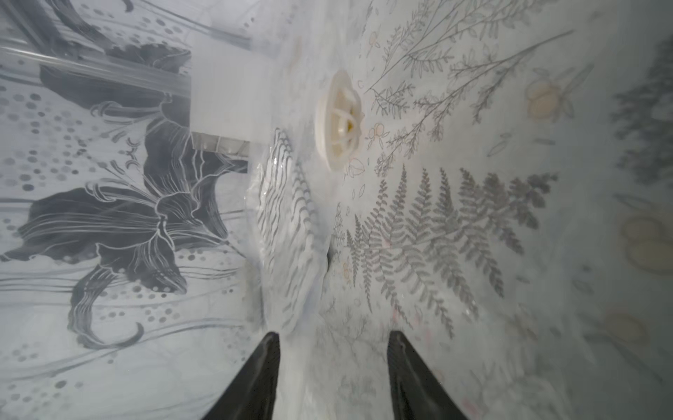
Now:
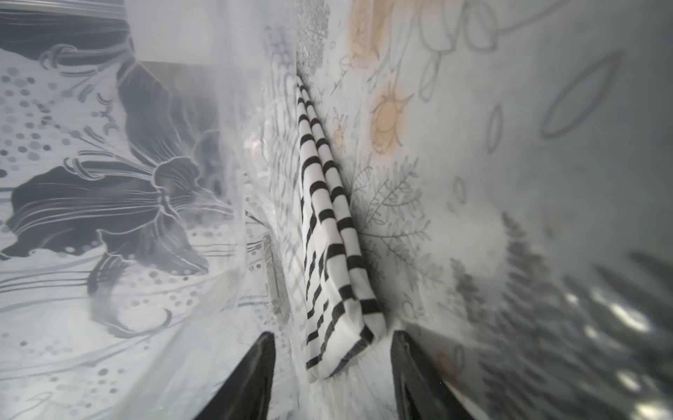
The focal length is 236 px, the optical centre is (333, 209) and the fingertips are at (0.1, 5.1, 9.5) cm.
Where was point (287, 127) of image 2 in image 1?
[286, 185]
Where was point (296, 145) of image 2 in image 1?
[293, 193]
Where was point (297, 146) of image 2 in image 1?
[293, 193]
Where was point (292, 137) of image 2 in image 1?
[289, 191]
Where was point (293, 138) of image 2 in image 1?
[290, 191]
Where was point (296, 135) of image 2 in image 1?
[292, 190]
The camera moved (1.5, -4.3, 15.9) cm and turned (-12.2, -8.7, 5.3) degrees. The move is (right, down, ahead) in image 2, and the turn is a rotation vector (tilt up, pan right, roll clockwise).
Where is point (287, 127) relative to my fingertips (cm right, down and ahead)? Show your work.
Match in image 1: (286, 185)
Lens distortion: small
With the camera's turn undone = (286, 185) rotated by (12.2, 8.7, -5.3) degrees = (317, 136)
Disparity in x = 317 - 287 = 30 px
Pixels from centre = 317 - 333 = -16 px
Depth = (focal length * move right - pixels from centre * move ahead) / disparity = (236 * 1.5 - (-16) * 15.9) / 30 = (354 - (-254.4)) / 30 = 608.4 / 30 = 20.3 cm
Right of the camera ~ -3.9 cm
Down from the camera ~ -6.7 cm
Offset = (right, down, depth) - fingertips = (-3.9, -6.7, 20.3) - (0.1, 5.1, 9.5) = (-4.0, -11.8, 10.8) cm
Between the fingers? no
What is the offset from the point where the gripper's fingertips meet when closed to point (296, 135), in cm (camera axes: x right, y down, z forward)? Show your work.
Match in image 1: (292, 190)
Lens distortion: small
With the camera's turn undone = (292, 190) rotated by (12.2, 8.7, -5.3) degrees = (323, 141)
Disparity in x = 323 - 296 = 27 px
Pixels from centre = 323 - 333 = -10 px
Depth = (focal length * move right - pixels from centre * move ahead) / disparity = (236 * 1.5 - (-10) * 15.9) / 27 = (354 - (-159)) / 27 = 513 / 27 = 19.0 cm
Right of the camera ~ -3.0 cm
Down from the camera ~ -5.6 cm
Offset = (right, down, depth) - fingertips = (-3.0, -5.6, 19.0) - (0.1, 5.1, 9.5) = (-3.1, -10.7, 9.5) cm
Between the fingers? no
